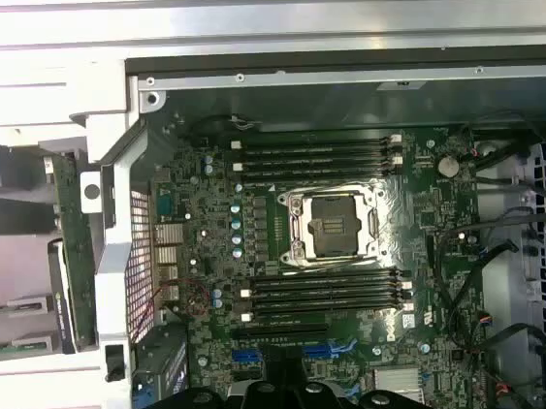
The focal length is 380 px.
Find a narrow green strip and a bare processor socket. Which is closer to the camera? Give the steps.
Narrow green strip: at (66, 242), depth: about 29.6 cm
Bare processor socket: at (331, 224), depth: about 36.0 cm
Compare the depths: 29.6 < 36.0
Closer to the camera: narrow green strip
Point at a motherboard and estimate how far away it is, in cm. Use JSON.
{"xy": [409, 204], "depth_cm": 36.6}
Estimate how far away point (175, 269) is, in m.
0.342
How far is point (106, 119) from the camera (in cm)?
21.4
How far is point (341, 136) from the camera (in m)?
0.362
